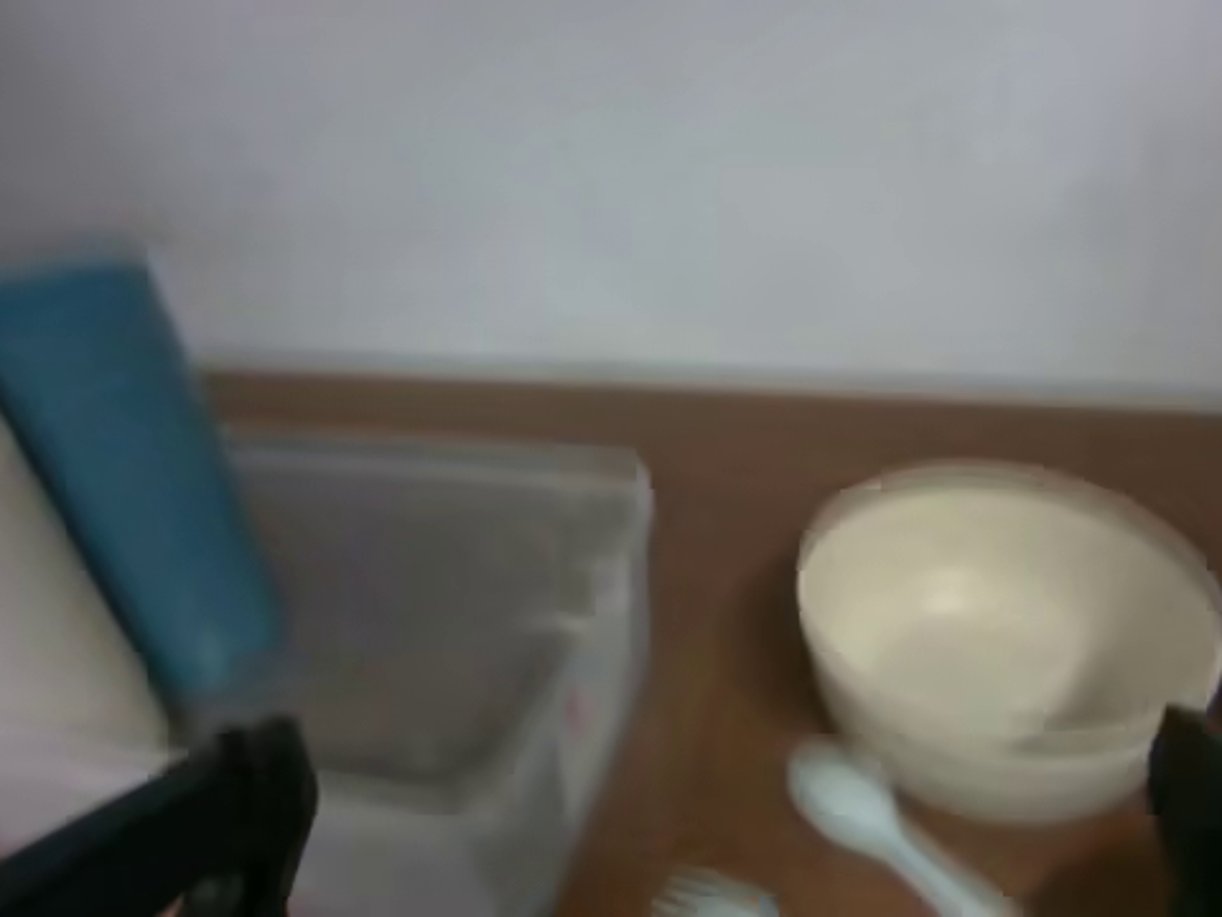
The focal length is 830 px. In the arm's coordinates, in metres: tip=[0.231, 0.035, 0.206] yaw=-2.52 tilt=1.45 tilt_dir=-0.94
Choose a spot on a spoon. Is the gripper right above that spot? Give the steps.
Spoon: at (838, 793)
Where the gripper would land: below the image
Error right in the image ≈ 0.038 m
Error up in the image ≈ 0.150 m
Image right, in the arm's axes = (cos(yaw), sin(yaw)) = (cos(-2.52), sin(-2.52)) = (-0.813, -0.582)
Image up, in the arm's axes = (-sin(yaw), cos(yaw)) = (0.582, -0.813)
Move = error right · image right + error up · image up = 0.038 · (-0.813, -0.582) + 0.150 · (0.582, -0.813) = (0.056, -0.144) m
Goal = tip + move = (0.231, 0.035) + (0.056, -0.144) = (0.287, -0.109) m
Length of the move = √(0.056² + (-0.144)²) = 0.155 m
Lined up (within 0.02 m)? 0.155 ≥ 0.02, so no
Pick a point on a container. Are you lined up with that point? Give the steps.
Container: at (1009, 602)
Where the gripper would land: below the image
Error right in the image ≈ 0.138 m
Error up in the image ≈ 0.256 m
Image right, in the arm's axes = (cos(yaw), sin(yaw)) = (cos(-2.52), sin(-2.52)) = (-0.813, -0.582)
Image up, in the arm's axes = (-sin(yaw), cos(yaw)) = (0.582, -0.813)
Move = error right · image right + error up · image up = 0.138 · (-0.813, -0.582) + 0.256 · (0.582, -0.813) = (0.037, -0.288) m
Goal = tip + move = (0.231, 0.035) + (0.037, -0.288) = (0.268, -0.253) m
Length of the move = √(0.037² + (-0.288)²) = 0.290 m
Lined up (within 0.02 m)? 0.290 ≥ 0.02, so no
